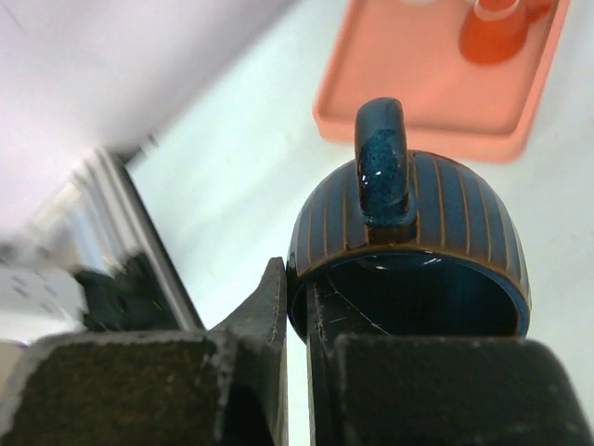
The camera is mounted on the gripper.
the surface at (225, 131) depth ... 534 millimeters
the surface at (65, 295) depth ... 360 millimeters
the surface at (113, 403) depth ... 31 millimeters
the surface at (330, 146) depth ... 460 millimeters
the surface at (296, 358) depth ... 96 millimeters
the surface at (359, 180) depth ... 89 millimeters
